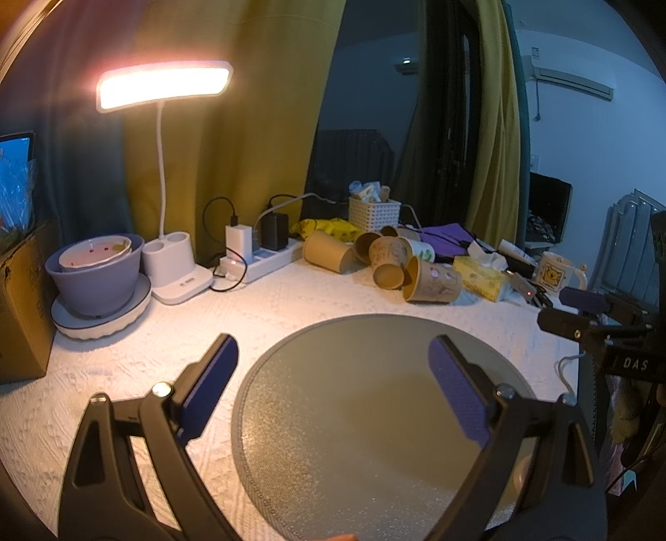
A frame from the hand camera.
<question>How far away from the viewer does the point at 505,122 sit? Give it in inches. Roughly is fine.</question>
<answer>36 in</answer>
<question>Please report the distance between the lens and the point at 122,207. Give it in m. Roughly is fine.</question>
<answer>0.29 m</answer>
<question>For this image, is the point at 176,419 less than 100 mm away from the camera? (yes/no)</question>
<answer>yes</answer>
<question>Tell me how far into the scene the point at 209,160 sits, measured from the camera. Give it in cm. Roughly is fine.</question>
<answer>37 cm</answer>
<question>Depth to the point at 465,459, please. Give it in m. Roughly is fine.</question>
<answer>0.16 m</answer>
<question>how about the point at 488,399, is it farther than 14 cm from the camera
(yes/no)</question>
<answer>no</answer>
